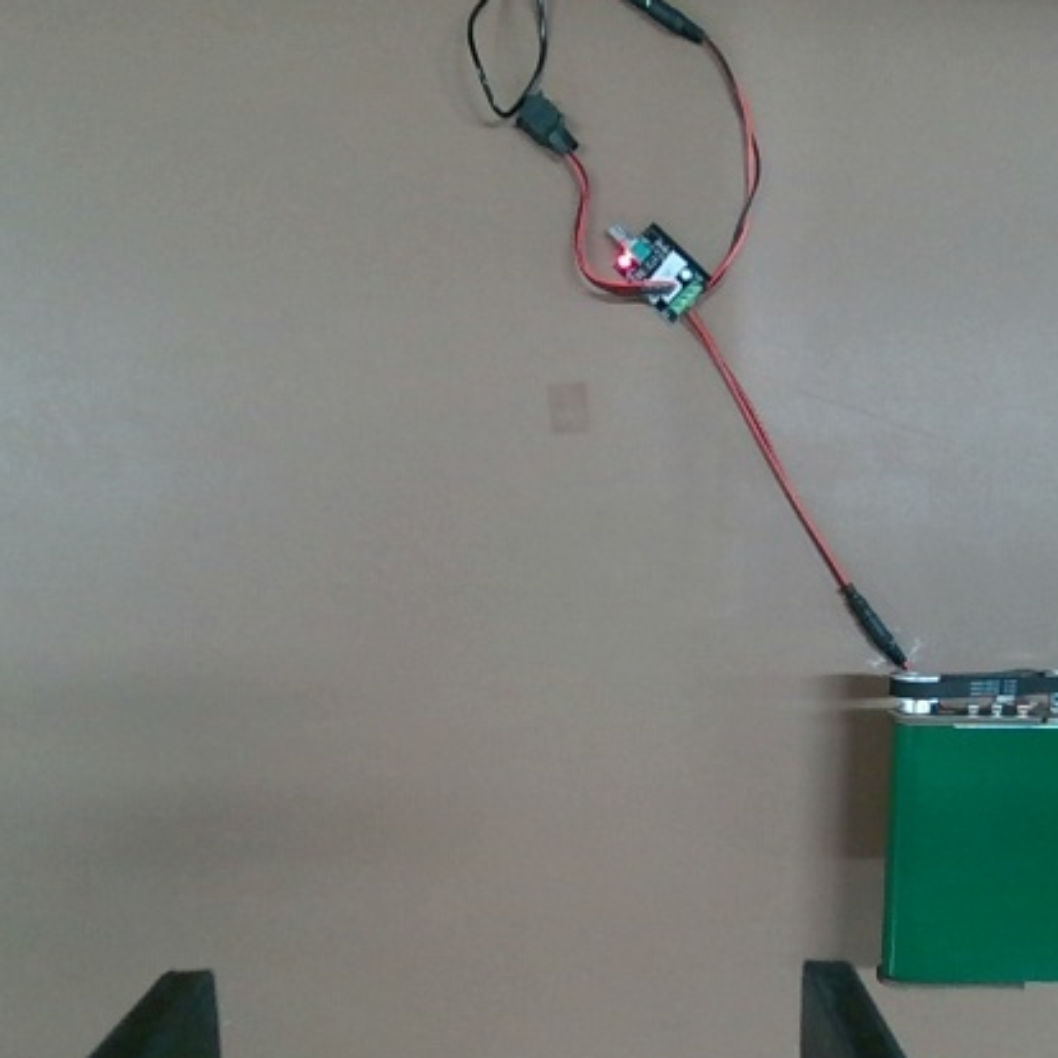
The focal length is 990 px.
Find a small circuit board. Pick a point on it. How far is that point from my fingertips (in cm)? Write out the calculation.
Where the fingertips would meet: at (515, 988), depth ≈ 16.4 cm
Small circuit board: at (652, 259), depth ≈ 58.1 cm
Forward = object depth - fingertip depth = 58.1 - 16.4 = 41.7 cm
Right of the fingertips ≈ 5.4 cm
Down from the fingertips ≈ -27.1 cm
Straight-line distance = sqrt(forward^2 + right^2 + down^2) = sqrt(41.7^2 + 5.4^2 + (-27.1)^2) = 50.0 cm
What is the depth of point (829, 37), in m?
0.579
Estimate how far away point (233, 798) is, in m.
0.608
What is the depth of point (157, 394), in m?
0.584
